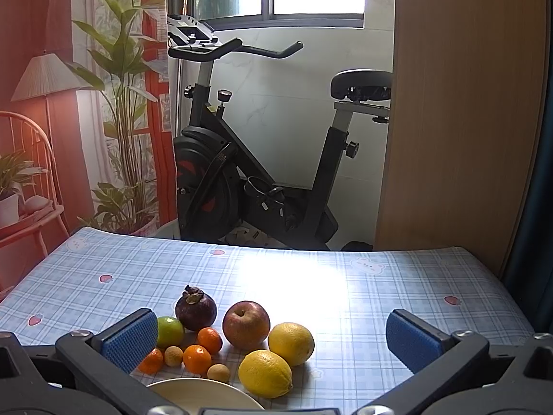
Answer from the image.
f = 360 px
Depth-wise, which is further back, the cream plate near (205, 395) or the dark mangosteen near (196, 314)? the dark mangosteen
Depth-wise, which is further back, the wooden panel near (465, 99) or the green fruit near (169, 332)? the wooden panel
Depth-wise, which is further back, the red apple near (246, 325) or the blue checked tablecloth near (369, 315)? the blue checked tablecloth
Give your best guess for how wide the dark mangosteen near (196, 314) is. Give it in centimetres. 6.0 cm
